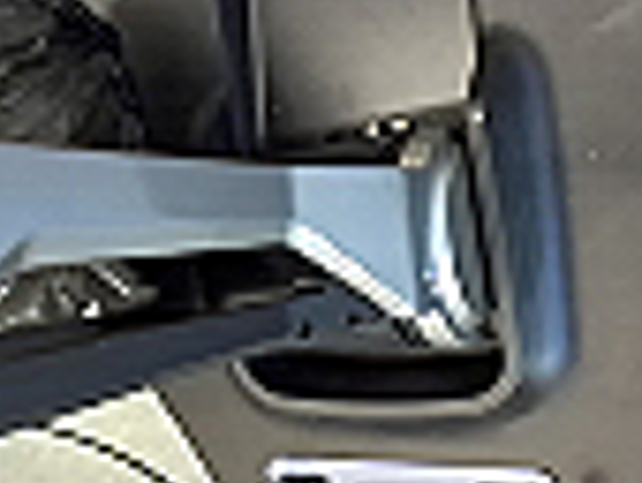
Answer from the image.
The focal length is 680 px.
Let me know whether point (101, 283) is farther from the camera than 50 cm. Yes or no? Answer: No
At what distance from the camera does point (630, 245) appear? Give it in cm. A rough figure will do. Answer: 35
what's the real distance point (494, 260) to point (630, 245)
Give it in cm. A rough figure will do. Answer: 8
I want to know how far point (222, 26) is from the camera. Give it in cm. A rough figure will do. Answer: 51
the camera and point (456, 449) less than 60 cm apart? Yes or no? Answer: Yes
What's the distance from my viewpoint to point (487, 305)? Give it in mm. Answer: 368
